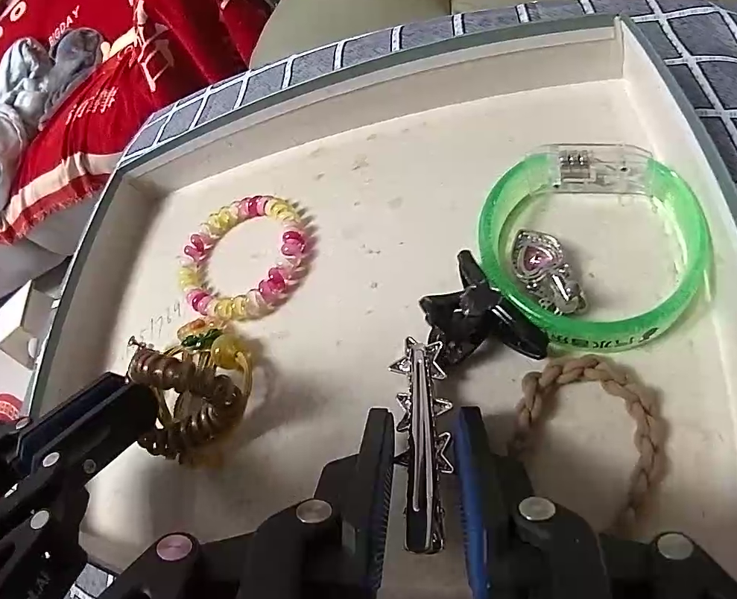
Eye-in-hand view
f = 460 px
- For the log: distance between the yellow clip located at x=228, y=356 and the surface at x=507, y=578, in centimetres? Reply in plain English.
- Straight line: 13.2 cm.
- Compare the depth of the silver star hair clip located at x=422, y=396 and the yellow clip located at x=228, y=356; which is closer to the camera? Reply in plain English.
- The silver star hair clip, I think.
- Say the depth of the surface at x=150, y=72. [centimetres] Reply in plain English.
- That's 64.2 cm.
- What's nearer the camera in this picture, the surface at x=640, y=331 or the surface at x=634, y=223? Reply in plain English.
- The surface at x=640, y=331 is nearer.
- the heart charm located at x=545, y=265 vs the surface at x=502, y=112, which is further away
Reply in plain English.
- The surface at x=502, y=112, it's more distant.
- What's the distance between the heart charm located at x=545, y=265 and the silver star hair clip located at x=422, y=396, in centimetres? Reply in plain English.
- Just about 5.4 cm.
